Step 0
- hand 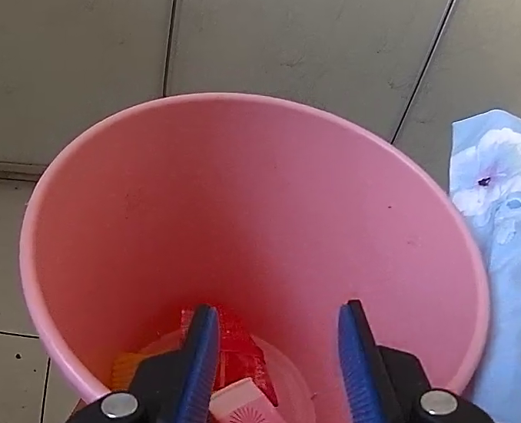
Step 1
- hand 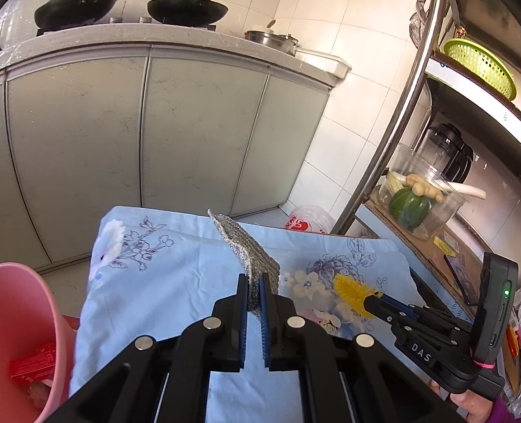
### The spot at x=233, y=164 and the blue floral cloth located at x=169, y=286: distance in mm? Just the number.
652

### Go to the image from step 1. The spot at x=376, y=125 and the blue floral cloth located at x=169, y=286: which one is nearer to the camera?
blue floral cloth located at x=169, y=286

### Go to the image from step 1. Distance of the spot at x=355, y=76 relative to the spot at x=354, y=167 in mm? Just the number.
409

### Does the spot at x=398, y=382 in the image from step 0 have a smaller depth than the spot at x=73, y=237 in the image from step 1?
yes

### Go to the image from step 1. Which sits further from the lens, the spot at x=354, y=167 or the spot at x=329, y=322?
spot at x=354, y=167

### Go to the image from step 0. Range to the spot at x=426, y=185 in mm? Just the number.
262

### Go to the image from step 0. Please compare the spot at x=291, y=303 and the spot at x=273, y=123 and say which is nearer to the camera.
spot at x=273, y=123

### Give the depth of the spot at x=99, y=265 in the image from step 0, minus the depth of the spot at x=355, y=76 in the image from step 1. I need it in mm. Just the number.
-487

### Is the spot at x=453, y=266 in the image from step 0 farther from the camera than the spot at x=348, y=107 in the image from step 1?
no

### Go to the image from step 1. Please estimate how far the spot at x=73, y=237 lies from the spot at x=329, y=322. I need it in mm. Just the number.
765

